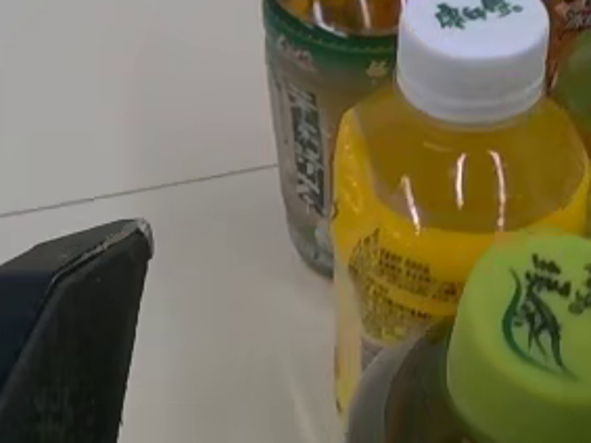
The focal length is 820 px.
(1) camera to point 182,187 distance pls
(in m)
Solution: 0.346
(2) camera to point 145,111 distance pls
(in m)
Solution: 0.380
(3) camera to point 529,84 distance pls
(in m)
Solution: 0.154
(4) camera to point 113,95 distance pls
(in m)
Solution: 0.389
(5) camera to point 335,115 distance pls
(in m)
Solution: 0.241
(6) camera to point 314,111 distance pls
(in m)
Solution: 0.246
